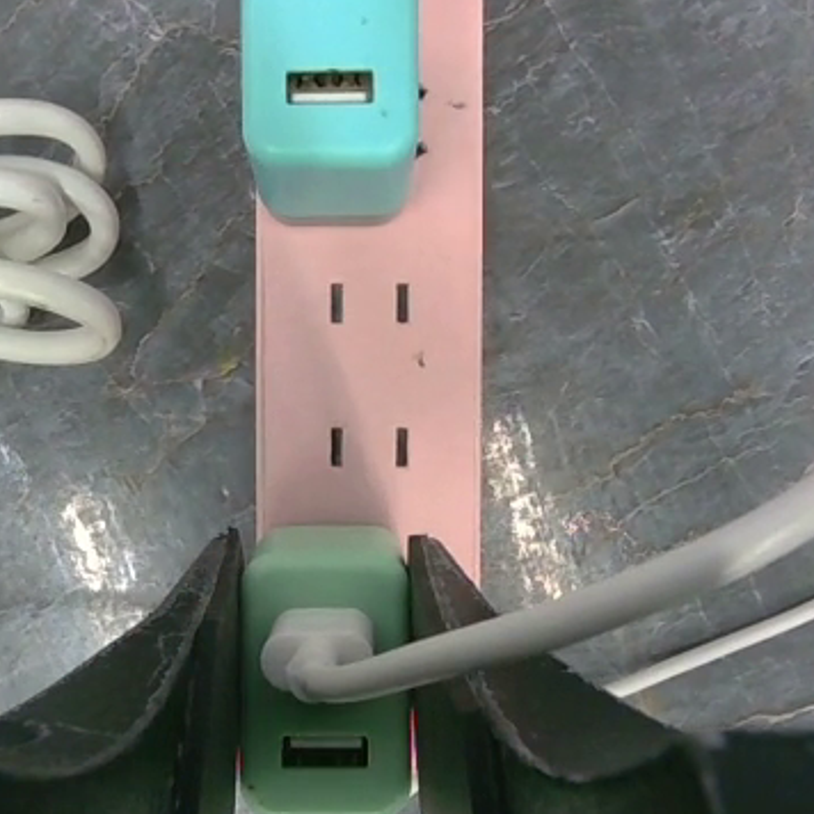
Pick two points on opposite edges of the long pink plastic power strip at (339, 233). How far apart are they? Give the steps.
Actual size: about 4.3 cm
Endpoints: (257, 233), (481, 233)
Size in pixels = 481 - 257 = 224 px
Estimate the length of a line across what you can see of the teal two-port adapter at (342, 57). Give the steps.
Actual size: about 2.5 cm
Endpoints: (243, 57), (417, 57)
Size in pixels = 417 - 243 = 174 px
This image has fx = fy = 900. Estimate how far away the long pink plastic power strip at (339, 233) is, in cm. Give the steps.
Depth = focal length * actual size / size in pixels = 900 * 4.3 / 224 = 17.3 cm
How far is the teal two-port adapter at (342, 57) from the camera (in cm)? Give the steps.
Depth = focal length * actual size / size in pixels = 900 * 2.5 / 174 = 12.9 cm
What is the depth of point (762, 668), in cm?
20.3
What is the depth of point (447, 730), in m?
0.080
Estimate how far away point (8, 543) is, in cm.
20.2
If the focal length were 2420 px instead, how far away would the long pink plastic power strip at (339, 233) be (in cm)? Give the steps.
Depth = focal length * actual size / size in pixels = 2420 * 4.3 / 224 = 46.5 cm
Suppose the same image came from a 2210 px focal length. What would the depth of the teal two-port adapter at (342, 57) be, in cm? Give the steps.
Depth = focal length * actual size / size in pixels = 2210 * 2.5 / 174 = 31.8 cm
